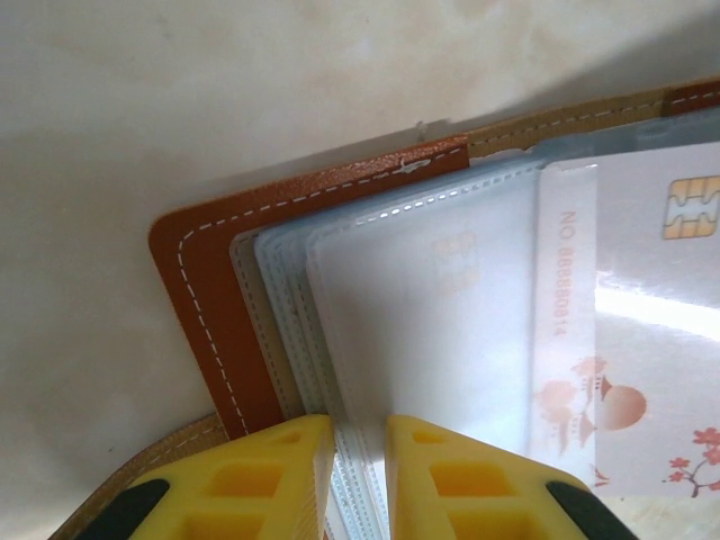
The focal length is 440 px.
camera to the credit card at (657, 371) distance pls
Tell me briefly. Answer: About 9.5 cm.
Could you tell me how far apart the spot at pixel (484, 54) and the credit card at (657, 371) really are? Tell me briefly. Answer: That's roughly 7.6 cm.
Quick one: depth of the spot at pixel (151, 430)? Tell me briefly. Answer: That's 8.5 cm.
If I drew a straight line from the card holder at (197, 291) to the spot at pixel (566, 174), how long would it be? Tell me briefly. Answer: 6.8 cm
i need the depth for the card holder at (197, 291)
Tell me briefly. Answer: Somewhere near 7.3 cm.
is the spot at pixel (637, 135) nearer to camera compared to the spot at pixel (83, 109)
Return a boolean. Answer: False
